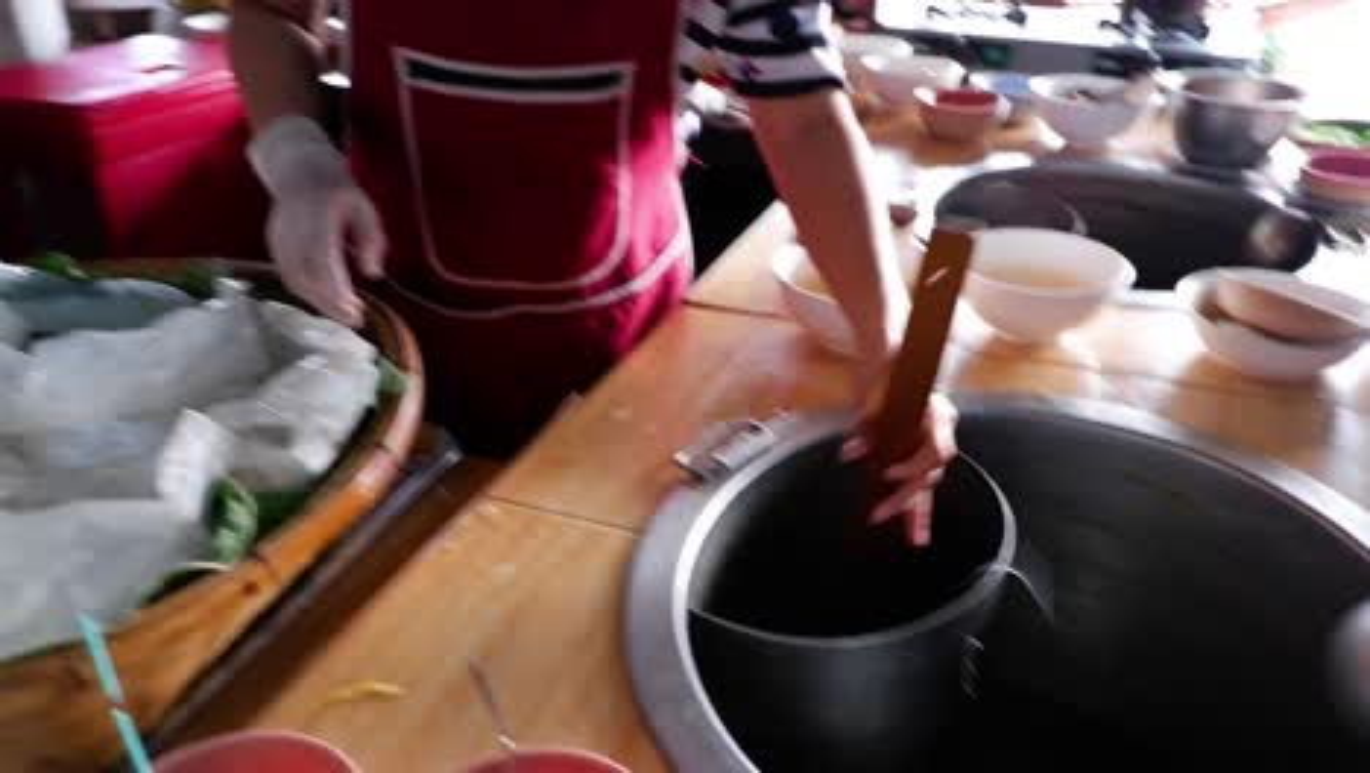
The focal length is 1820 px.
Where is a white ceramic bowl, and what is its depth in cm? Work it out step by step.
Pixel: (1043, 282)
Opposite edges: (964, 288), (1134, 276)
Span in the image = √((1134 − 964)² + (288 − 276)²) = 170 px
True span ≈ 17.5 cm
Depth = focal length × true span ÷ span in the image = 1820 × 17.5 ÷ 170 = 187.4 cm
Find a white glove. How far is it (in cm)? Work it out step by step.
Pixel: (317, 218)
Opposite edges: (282, 118), (355, 326)
Span in the image = √((355 − 282)² + (326 − 118)²) = 220 px
True span ≈ 20.0 cm
Depth = focal length × true span ÷ span in the image = 1820 × 20.0 ÷ 220 = 165.5 cm
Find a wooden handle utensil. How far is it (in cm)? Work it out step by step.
Pixel: (920, 352)
Opposite edges: (873, 499), (958, 223)
Span in the image = √((958 − 873)² + (499 − 223)²) = 289 px
True span ≈ 23.5 cm
Depth = focal length × true span ÷ span in the image = 1820 × 23.5 ÷ 289 = 148.0 cm
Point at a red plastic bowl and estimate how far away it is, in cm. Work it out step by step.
Pixel: (961, 112)
Opposite edges: (920, 112), (1008, 112)
Span in the image = 1008 − 920 = 88 px
True span ≈ 11.2 cm
Depth = focal length × true span ÷ span in the image = 1820 × 11.2 ÷ 88 = 231.6 cm
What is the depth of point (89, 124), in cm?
204.8
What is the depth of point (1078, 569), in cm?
175.7
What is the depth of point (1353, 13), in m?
3.031
